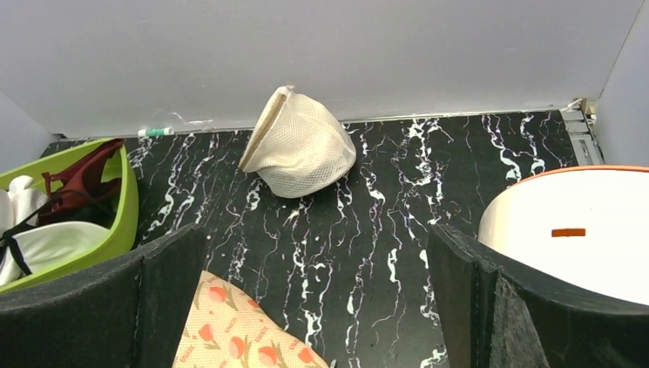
> Relative to the camera, is the spot at (512, 343) farther off than the spot at (135, 206)? Yes or no?
No.
> Could you estimate how far the spot at (354, 3) is from the camera? (in mm)
588 mm.
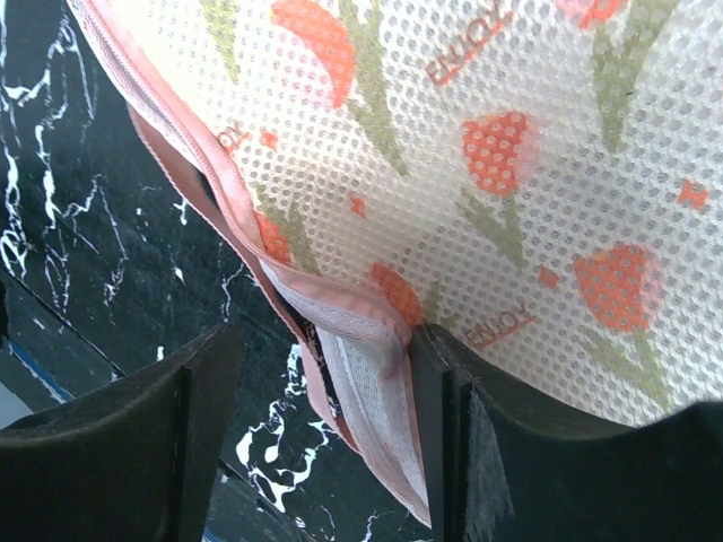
> Relative to the camera, is the spot at (691, 314) farther off than the spot at (96, 81)? Yes or no?
No.
> Could you estimate how far the spot at (503, 489) is from the camera? (in mm)
68 mm.
